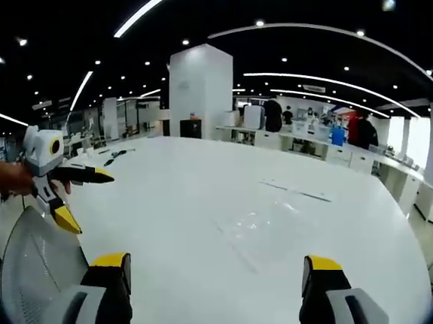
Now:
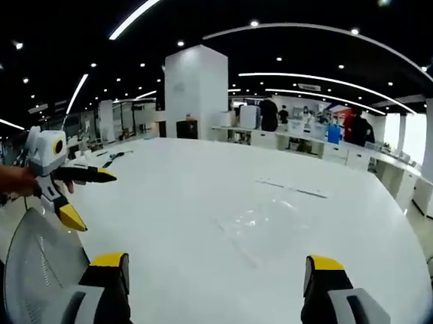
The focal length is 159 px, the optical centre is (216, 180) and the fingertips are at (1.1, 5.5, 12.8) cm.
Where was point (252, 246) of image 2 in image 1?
[253, 250]
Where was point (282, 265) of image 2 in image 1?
[282, 270]
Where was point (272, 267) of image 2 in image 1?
[272, 271]
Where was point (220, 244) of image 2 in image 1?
[219, 247]
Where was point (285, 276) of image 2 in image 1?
[285, 281]
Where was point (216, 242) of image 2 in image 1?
[216, 245]
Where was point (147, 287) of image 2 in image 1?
[146, 287]
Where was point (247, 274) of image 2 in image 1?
[246, 278]
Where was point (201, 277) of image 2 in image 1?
[199, 280]
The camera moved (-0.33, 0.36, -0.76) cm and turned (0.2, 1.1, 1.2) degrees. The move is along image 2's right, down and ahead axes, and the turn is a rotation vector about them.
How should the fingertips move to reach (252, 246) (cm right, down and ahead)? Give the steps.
In image 1: (253, 250)
Lens distortion: small
With the camera's turn undone = (253, 250) rotated by (-0.2, -1.1, -1.2) degrees = (251, 250)
Disparity in y = 250 - 246 = 4 px, too small to triangulate
Depth ≈ 29.7 cm
Right of the camera ≈ 7.3 cm
Down from the camera ≈ 13.3 cm
From the fingertips = (right, down, depth) - fingertips = (7.3, 13.3, 29.7) - (1.1, 5.5, 12.8) = (6.2, 7.8, 16.9) cm
Would closing now pinch that exact spot? no
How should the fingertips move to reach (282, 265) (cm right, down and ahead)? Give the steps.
In image 1: (282, 270)
Lens distortion: too large to triangulate
Depth ≈ 24.6 cm
Right of the camera ≈ 12.2 cm
Down from the camera ≈ 15.7 cm
From the fingertips = (right, down, depth) - fingertips = (12.2, 15.7, 24.6) - (1.1, 5.5, 12.8) = (11.1, 10.2, 11.8) cm
Would closing now pinch that exact spot? no
